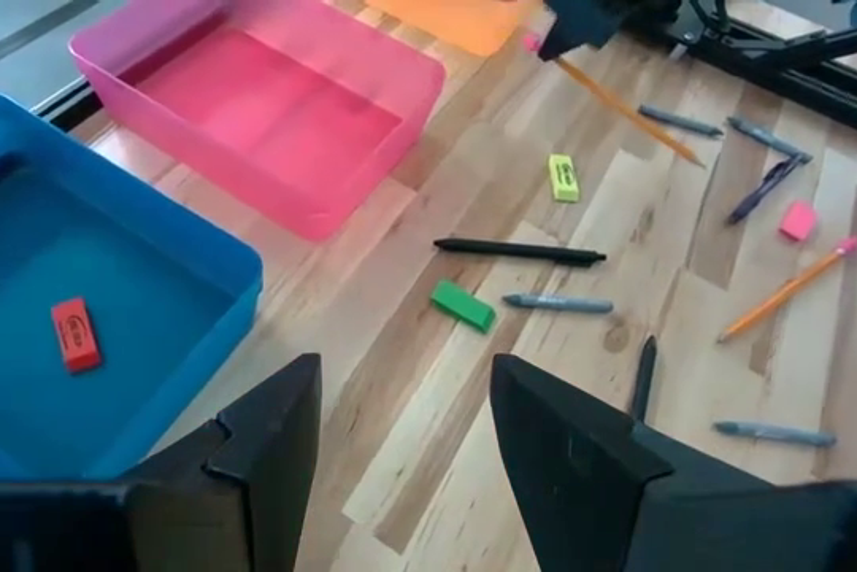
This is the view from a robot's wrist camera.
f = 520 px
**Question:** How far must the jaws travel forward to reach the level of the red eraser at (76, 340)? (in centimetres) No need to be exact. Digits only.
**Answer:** 21

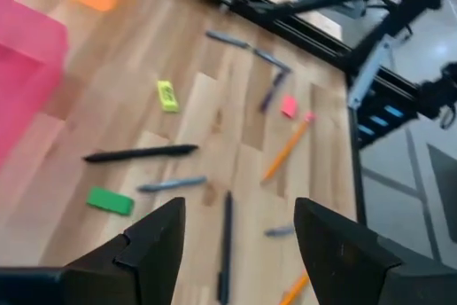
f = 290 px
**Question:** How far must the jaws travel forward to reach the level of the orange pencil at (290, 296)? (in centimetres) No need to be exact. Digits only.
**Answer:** 18

